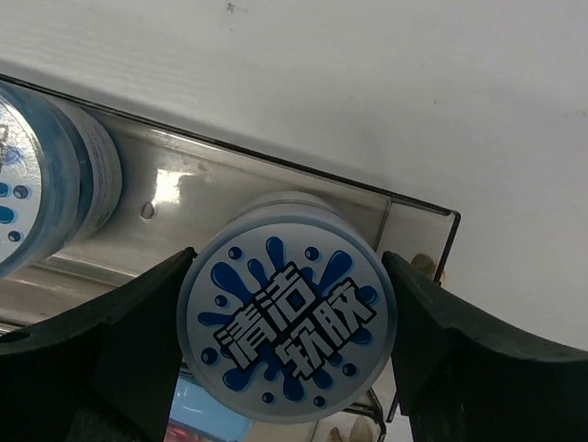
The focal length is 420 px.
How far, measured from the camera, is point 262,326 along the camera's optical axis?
120 millimetres

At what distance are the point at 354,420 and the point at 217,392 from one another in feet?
0.388

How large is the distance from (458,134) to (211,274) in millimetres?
145

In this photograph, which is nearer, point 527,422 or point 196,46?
point 527,422

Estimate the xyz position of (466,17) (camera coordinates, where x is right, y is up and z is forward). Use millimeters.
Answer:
(82, 97, 195)

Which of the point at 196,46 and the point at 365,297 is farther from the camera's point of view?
the point at 196,46

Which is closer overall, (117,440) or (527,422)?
(527,422)

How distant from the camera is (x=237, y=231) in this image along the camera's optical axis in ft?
0.381

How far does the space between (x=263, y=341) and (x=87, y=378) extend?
0.175 ft

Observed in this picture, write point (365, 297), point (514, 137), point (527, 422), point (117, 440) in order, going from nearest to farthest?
point (527, 422)
point (117, 440)
point (365, 297)
point (514, 137)

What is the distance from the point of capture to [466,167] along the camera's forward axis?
20.6cm

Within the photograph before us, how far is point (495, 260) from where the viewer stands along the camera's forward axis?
0.215 m

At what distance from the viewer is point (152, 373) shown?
106mm

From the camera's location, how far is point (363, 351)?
121 mm

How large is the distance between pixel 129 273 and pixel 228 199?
56 mm

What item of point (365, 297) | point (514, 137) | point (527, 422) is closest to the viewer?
point (527, 422)

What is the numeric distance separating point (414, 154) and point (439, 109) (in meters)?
0.025

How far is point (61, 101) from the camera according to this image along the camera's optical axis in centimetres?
16.5

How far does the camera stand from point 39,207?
0.403 ft

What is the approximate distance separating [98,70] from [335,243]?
0.446 ft

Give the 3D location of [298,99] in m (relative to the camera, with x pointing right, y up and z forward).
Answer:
(0.002, 0.056, 0.192)

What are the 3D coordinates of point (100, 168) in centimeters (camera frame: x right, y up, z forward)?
(-7.3, 2.0, 16.1)

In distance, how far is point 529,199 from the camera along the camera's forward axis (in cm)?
21.2
